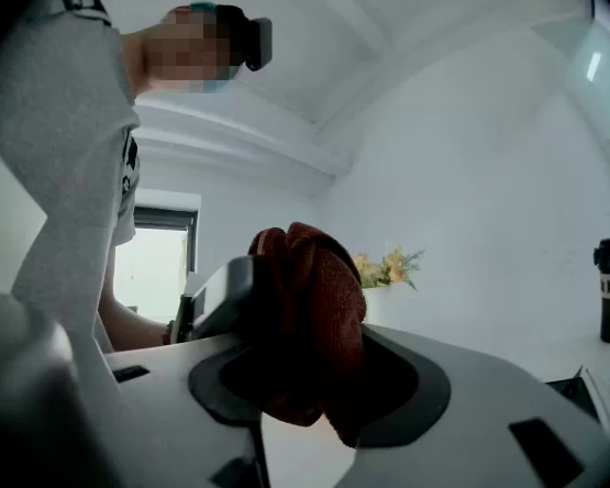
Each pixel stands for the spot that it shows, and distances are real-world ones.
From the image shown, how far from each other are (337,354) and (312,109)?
263.6 centimetres

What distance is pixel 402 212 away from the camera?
95.5 centimetres

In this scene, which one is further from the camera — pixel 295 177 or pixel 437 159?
pixel 295 177

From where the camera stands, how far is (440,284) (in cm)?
74.7

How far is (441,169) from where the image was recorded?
750 mm

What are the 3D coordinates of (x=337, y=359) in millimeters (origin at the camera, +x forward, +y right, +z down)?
(72, 16, 58)

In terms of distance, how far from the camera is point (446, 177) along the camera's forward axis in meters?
0.73

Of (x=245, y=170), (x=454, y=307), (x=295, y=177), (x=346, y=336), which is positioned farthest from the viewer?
(x=295, y=177)

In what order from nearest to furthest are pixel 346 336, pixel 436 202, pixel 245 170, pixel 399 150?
pixel 346 336 → pixel 436 202 → pixel 399 150 → pixel 245 170

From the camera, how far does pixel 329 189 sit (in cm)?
150.6

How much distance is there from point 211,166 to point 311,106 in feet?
5.65

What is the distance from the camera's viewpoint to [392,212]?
3.318 feet

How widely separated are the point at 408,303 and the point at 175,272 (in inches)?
63.88

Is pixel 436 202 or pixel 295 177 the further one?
pixel 295 177

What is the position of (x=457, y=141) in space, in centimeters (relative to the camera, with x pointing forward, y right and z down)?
(64.8, 88.5, -60.6)

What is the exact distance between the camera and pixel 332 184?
1.48 metres

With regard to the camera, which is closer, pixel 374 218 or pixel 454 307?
pixel 454 307

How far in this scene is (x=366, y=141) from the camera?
46.82 inches

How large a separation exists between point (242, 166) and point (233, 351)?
50.24 inches

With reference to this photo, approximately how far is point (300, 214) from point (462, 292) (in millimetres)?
1340

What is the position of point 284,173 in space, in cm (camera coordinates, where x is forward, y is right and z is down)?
(127.5, -17.3, -57.1)

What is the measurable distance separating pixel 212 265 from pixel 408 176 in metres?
1.39

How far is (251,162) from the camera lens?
1.08 metres
